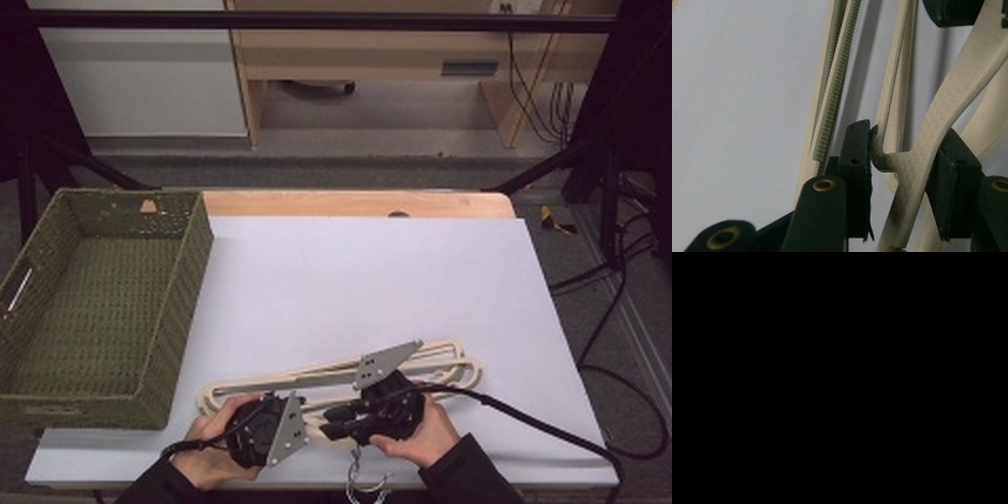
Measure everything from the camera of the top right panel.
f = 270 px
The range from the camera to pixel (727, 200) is 206 mm.
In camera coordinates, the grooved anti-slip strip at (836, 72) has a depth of 185 mm.
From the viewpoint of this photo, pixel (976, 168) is 65 mm away.
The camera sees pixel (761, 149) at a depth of 204 mm.
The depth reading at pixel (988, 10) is 70 mm.
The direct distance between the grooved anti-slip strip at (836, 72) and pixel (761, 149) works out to 79 mm.
